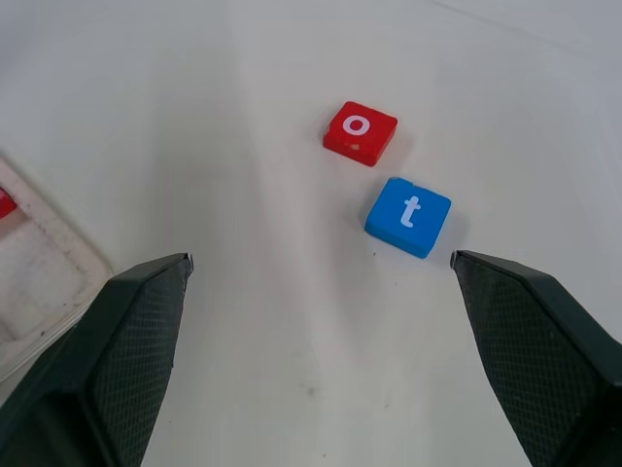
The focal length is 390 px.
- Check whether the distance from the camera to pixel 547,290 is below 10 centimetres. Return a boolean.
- true
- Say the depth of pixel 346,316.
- 16.9 centimetres
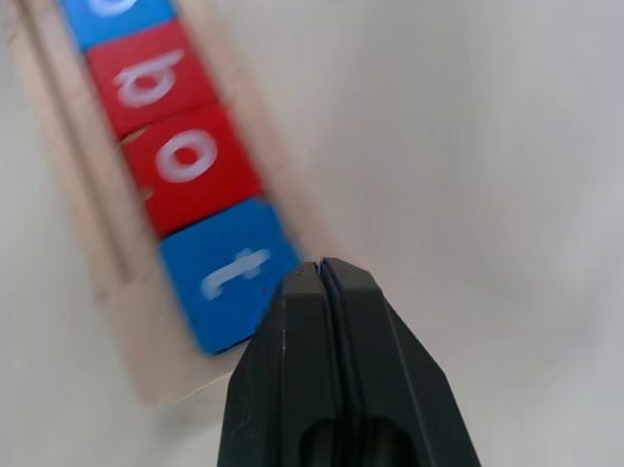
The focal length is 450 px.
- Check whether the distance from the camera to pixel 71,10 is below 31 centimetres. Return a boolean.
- true
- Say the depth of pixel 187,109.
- 12.6 centimetres
